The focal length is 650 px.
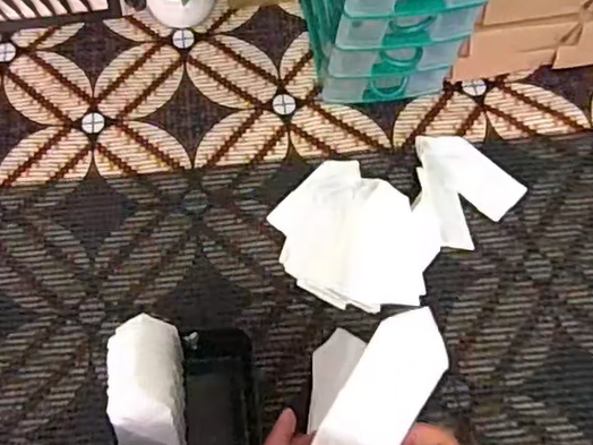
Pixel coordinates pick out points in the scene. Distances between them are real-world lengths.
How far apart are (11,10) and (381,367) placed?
1.953 ft

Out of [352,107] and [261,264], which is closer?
[261,264]

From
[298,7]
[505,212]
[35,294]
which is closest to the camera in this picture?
[35,294]

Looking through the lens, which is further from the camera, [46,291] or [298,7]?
[298,7]

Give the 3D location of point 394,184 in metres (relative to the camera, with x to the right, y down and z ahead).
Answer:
(0.098, -0.041, 0.697)

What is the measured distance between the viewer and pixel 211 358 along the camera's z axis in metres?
0.625

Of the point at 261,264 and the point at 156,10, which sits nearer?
the point at 261,264

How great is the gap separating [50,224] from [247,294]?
21.5 cm

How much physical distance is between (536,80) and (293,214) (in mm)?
325

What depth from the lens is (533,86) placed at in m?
0.764

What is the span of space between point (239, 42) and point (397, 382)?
0.465m

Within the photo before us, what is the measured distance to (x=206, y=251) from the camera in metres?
0.654

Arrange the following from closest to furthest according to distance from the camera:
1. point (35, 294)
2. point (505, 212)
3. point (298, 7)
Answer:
point (35, 294), point (505, 212), point (298, 7)

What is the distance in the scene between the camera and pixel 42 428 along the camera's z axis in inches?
22.79

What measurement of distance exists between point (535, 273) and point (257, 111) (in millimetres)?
320

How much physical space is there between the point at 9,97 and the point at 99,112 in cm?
10.8

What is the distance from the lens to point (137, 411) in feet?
1.613

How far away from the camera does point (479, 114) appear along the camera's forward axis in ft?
2.457

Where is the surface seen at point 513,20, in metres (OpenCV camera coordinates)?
(0.233, -0.222, 0.739)

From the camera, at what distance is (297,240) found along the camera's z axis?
64.8cm

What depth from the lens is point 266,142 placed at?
71.1 centimetres

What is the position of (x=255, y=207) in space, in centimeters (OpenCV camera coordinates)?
(-4.4, -1.6, 67.4)

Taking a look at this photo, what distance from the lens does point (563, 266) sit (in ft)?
2.258
